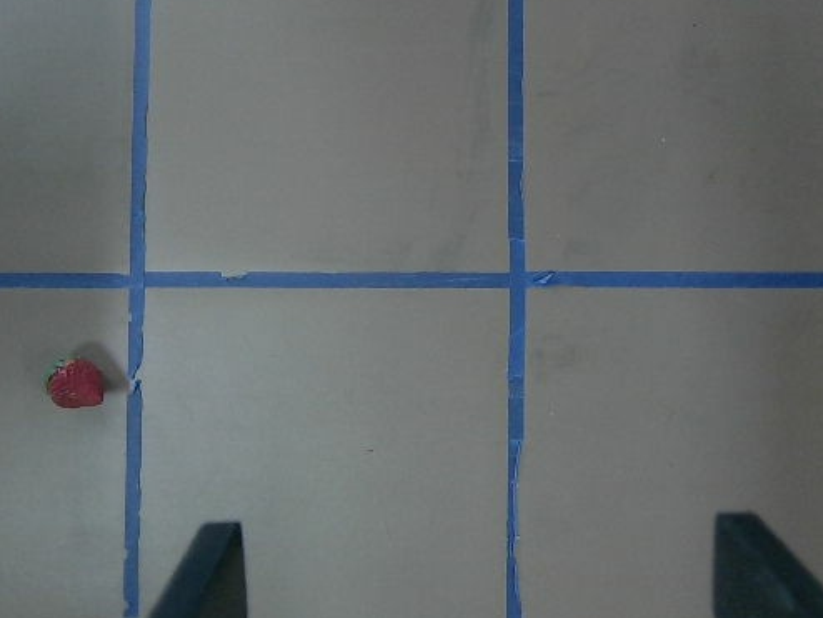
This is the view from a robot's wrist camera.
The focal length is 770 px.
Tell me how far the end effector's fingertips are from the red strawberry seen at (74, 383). 0.380 metres.
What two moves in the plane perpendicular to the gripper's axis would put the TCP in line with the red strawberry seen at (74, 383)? Left: 0.223 metres; down: 0.051 metres.
